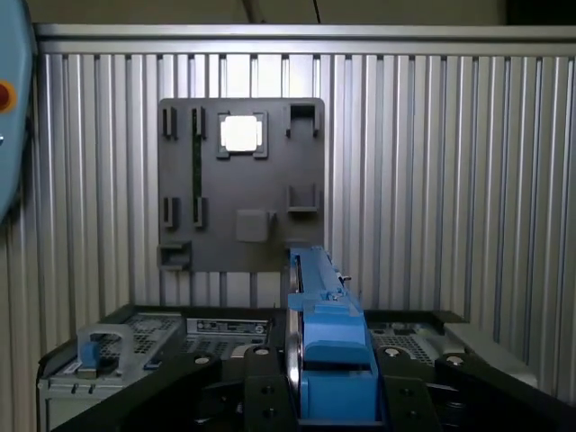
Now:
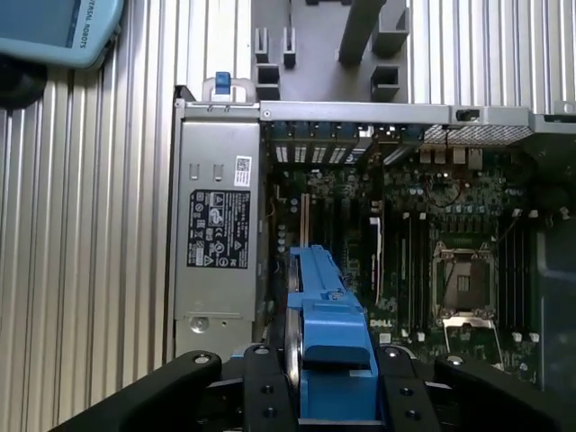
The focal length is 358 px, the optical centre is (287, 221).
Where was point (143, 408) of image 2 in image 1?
on the gripper
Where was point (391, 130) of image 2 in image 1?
hidden
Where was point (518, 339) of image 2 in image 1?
out of view
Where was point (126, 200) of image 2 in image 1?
hidden
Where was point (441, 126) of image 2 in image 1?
hidden
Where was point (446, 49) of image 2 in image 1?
[366, 206]
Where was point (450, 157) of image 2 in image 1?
hidden
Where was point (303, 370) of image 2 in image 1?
on the gripper
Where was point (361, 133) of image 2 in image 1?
hidden
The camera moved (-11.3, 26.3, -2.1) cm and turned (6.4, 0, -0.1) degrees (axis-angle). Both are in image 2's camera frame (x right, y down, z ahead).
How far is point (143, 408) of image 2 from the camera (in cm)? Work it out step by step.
In image 1: it moves with the camera, so can't triangulate
Depth by eye ≈ 9.0 cm
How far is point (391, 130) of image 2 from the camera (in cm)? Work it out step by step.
In image 1: hidden, so can't triangulate
Depth by eye ≈ 33.4 cm
